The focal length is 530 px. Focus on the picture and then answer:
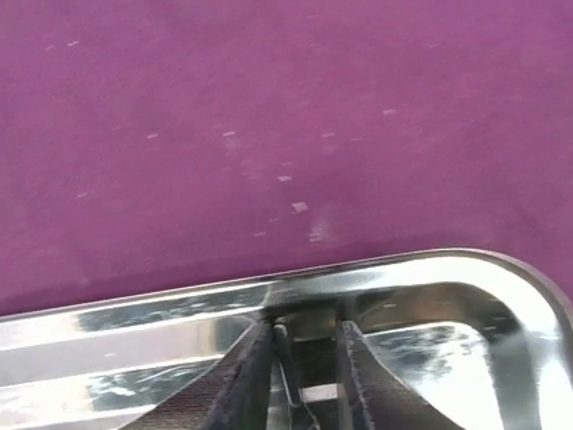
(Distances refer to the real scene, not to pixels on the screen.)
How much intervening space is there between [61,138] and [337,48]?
0.274 ft

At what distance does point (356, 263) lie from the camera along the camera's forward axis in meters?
0.15

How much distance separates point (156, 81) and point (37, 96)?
0.117 ft

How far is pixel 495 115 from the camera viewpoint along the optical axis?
0.14m

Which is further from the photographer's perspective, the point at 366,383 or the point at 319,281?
the point at 319,281

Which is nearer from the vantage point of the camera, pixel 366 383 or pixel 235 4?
pixel 366 383

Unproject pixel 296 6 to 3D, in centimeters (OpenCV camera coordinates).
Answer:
(0.3, -5.8, 15.0)

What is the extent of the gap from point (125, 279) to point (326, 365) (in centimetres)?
6.3

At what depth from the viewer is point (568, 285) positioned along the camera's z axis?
138mm

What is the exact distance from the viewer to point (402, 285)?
0.14 meters

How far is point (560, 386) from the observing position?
135 millimetres

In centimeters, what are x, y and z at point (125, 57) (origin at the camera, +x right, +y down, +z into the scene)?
(-4.6, -4.5, 15.7)

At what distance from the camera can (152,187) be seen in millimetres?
156

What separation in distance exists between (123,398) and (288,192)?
0.08 meters

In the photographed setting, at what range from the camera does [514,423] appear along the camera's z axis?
0.452 feet

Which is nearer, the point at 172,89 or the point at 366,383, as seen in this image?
the point at 366,383

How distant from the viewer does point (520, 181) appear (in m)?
0.14

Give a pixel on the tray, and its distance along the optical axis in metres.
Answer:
(434, 271), 0.141 metres
